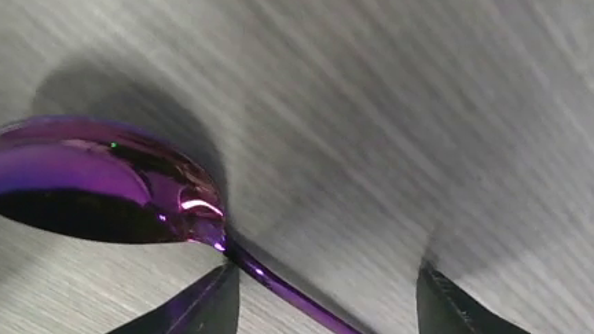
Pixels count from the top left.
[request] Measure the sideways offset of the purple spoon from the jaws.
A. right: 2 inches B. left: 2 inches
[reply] B. left: 2 inches
